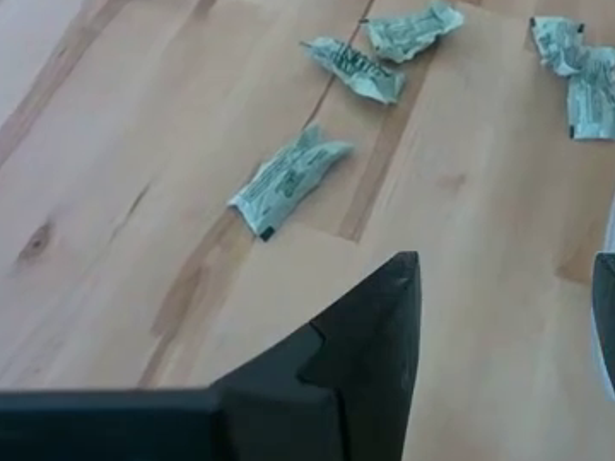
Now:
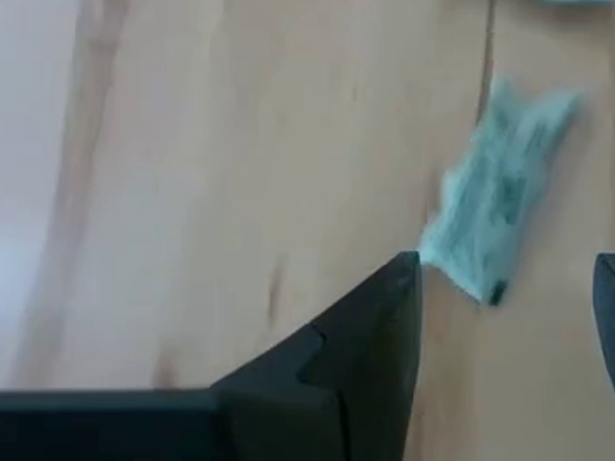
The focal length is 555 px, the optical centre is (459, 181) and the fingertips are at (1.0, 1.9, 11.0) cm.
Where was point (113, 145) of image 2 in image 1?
[69, 91]
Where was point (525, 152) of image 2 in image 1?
[309, 163]
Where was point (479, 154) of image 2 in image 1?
[282, 155]
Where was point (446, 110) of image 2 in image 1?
[279, 131]
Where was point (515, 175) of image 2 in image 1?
[298, 172]
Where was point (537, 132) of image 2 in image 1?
[319, 154]
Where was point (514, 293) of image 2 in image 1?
[278, 237]
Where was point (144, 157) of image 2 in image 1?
[86, 104]
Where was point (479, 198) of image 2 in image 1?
[273, 178]
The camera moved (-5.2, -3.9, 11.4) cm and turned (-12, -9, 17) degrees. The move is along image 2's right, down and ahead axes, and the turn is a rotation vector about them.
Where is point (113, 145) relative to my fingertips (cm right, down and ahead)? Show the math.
In image 1: (69, 91)
Lens distortion: small
Corrected for the turn = (69, 91) rotated by (12, 9, -17) degrees = (151, 84)
Disparity in y = 84 − 145 = -61 px
Pixels from centre = 84 − 181 = -97 px
Depth = (focal length × move down − pixels from centre × move ahead) ÷ disparity = (555 × (-3.9) − (-97) × 11.4) ÷ (-61) = (-2164.5 − (-1105.8)) ÷ (-61) = -1058.7 ÷ (-61) = 17.4 cm
Right of the camera = (x − centre x) × depth ÷ focal length = (113 − 459) × 17.4 ÷ 555 = -10.8 cm
Down from the camera = (y − centre y) × depth ÷ focal length = (145 − 181) × 17.4 ÷ 555 = -1.1 cm
From the fingertips = (right, down, depth) − fingertips = (-10.8, -1.1, 17.4) − (1.0, 1.9, 11.0) = (-11.8, -3.0, 6.4) cm
Between the fingers? no
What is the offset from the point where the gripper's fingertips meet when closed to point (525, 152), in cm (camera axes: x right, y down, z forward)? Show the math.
In image 1: (309, 163)
Lens distortion: small
Corrected for the turn = (309, 163) rotated by (12, 9, -17) degrees = (381, 80)
Disparity in x = 381 − 525 = -144 px
Pixels from centre = 381 − 459 = -78 px
Depth = (focal length × move right − pixels from centre × move ahead) ÷ disparity = (555 × (-5.2) − (-78) × 11.4) ÷ (-144) = (-2886 − (-889.2)) ÷ (-144) = -1996.8 ÷ (-144) = 13.9 cm
Right of the camera = (x − centre x) × depth ÷ focal length = (525 − 459) × 13.9 ÷ 555 = 1.7 cm
Down from the camera = (y − centre y) × depth ÷ focal length = (152 − 181) × 13.9 ÷ 555 = -0.7 cm
From the fingertips = (right, down, depth) − fingertips = (1.7, -0.7, 13.9) − (1.0, 1.9, 11.0) = (0.7, -2.6, 2.9) cm
Between the fingers? no
